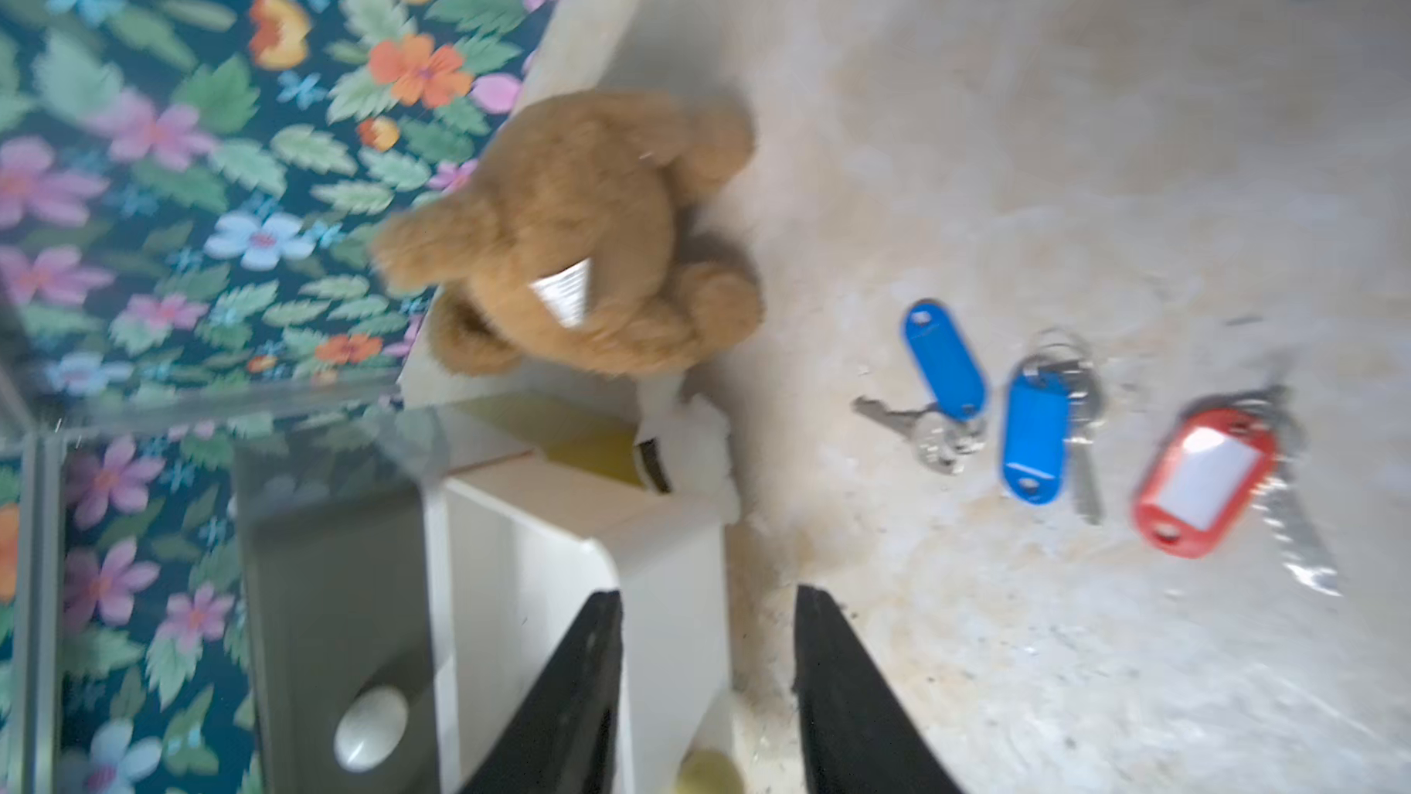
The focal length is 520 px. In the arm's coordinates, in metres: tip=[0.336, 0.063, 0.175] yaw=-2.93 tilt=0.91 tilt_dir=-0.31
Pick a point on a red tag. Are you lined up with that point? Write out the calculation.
Red tag: at (1205, 479)
Going straight down, the gripper lands at: (1005, 447)
Offset right in the image ≈ 0.056 m
Offset up in the image ≈ 0.002 m
Image right, in the arm's axes = (cos(yaw), sin(yaw)) = (cos(-2.93), sin(-2.93)) = (-0.978, -0.210)
Image up, in the arm's axes = (-sin(yaw), cos(yaw)) = (0.210, -0.978)
Move = offset right × image right + offset up × image up = 0.056 × (-0.978, -0.210) + 0.002 × (0.210, -0.978) = (-0.054, -0.014) m
Goal = tip + move = (0.336, 0.063) + (-0.054, -0.014) = (0.282, 0.049) m
Distance to move = √((-0.054)² + (-0.014)²) = 0.056 m
Lined up (within 0.02 m)? 0.056 ≥ 0.02, so no
